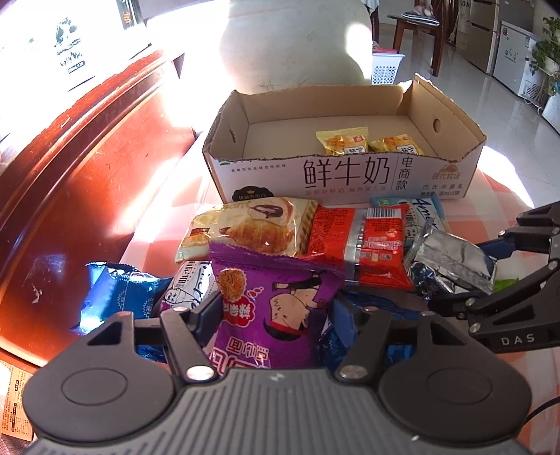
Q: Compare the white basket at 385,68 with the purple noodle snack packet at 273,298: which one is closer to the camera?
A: purple noodle snack packet
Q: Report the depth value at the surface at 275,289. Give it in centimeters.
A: 13.1
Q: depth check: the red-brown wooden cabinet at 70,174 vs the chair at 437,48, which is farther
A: chair
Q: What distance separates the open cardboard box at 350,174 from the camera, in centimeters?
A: 23.6
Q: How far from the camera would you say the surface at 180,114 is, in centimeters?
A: 37.2
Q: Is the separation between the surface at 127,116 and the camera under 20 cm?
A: No.
